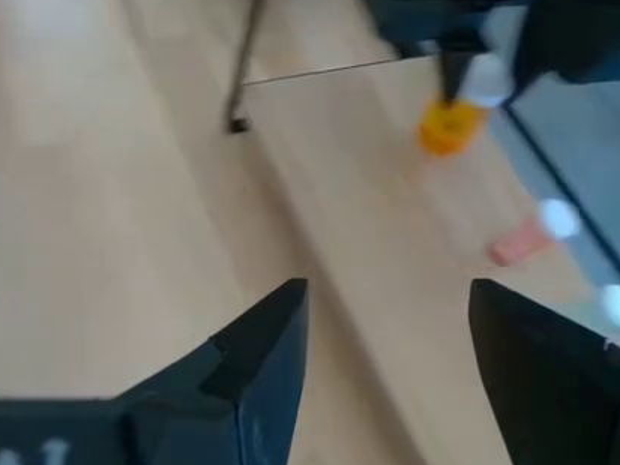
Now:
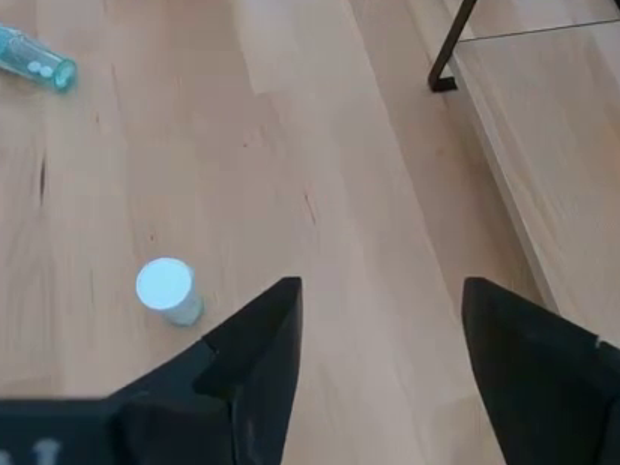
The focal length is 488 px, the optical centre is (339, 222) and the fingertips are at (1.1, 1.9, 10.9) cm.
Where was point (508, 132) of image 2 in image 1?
[299, 168]
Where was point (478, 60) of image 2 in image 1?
[264, 102]
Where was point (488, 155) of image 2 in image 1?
[283, 191]
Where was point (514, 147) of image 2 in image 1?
[305, 182]
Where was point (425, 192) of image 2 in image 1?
[229, 234]
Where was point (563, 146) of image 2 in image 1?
[350, 175]
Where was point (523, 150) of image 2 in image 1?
[314, 184]
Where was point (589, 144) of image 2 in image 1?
[372, 171]
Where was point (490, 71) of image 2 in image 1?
[277, 111]
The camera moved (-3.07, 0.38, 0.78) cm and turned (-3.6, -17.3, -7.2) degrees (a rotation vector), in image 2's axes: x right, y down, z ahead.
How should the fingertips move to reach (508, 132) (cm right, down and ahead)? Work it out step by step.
In image 1: (299, 168)
Lens distortion: small
Without the rotation = (299, 168) rotated by (3.6, 17.3, 7.2) degrees = (458, 140)
Disparity in x = 458 - 508 = -50 px
Pixels from centre = 458 - 339 = 119 px
Depth = (focal length * move right - pixels from centre * move ahead) / disparity = (488 * (-3.07) - 119 * 0.78) / (-50) = (-1498.16 - 92.82) / (-50) = -1590.98 / (-50) = 31.8 cm
Right of the camera = (x - centre x) * depth / focal length = (508 - 339) * 31.8 / 488 = 11.0 cm
Down from the camera = (y - centre y) * depth / focal length = (132 - 222) * 31.8 / 488 = -5.9 cm
Offset = (right, down, depth) - fingertips = (11.0, -5.9, 31.8) - (1.1, 1.9, 10.9) = (9.9, -7.8, 20.9) cm
Is that point where the fingertips would close? no
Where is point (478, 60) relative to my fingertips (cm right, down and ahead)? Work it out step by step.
In image 1: (264, 102)
Lens distortion: small
Without the rotation = (264, 102) rotated by (3.6, 17.3, 7.2) degrees = (430, 69)
Disparity in x = 430 - 478 = -48 px
Pixels from centre = 430 - 339 = 91 px
Depth = (focal length * move right - pixels from centre * move ahead) / disparity = (488 * (-3.07) - 91 * 0.78) / (-48) = (-1498.16 - 70.98) / (-48) = -1569.14 / (-48) = 32.7 cm
Right of the camera = (x - centre x) * depth / focal length = (478 - 339) * 32.7 / 488 = 9.3 cm
Down from the camera = (y - centre y) * depth / focal length = (60 - 222) * 32.7 / 488 = -10.9 cm
Offset = (right, down, depth) - fingertips = (9.3, -10.9, 32.7) - (1.1, 1.9, 10.9) = (8.2, -12.8, 21.8) cm
Is that point where the fingertips would close? no
